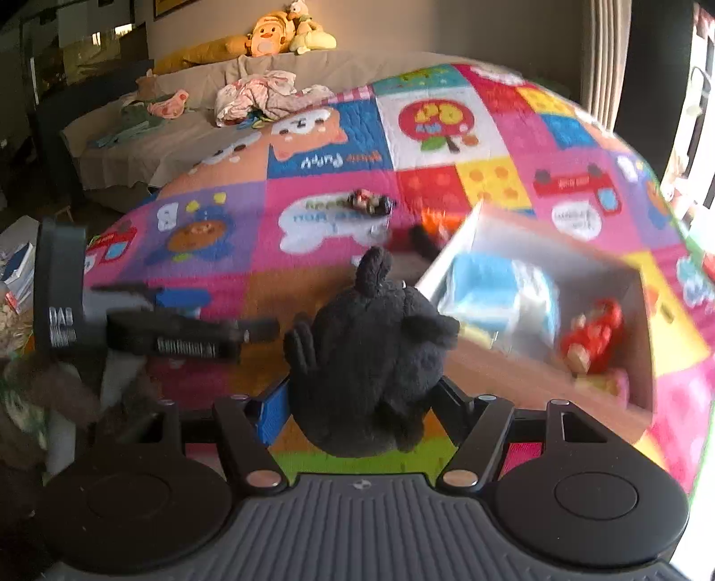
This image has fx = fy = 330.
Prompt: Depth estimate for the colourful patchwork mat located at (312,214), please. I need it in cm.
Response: 43.1 cm

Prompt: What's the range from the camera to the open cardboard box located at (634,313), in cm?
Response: 23.8 cm

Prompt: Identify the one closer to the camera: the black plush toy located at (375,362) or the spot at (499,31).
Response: the black plush toy located at (375,362)

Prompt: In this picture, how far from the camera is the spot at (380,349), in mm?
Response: 119 mm

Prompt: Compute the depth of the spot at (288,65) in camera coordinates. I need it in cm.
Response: 116.1 cm

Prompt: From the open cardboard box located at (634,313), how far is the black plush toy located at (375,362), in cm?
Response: 28.1 cm

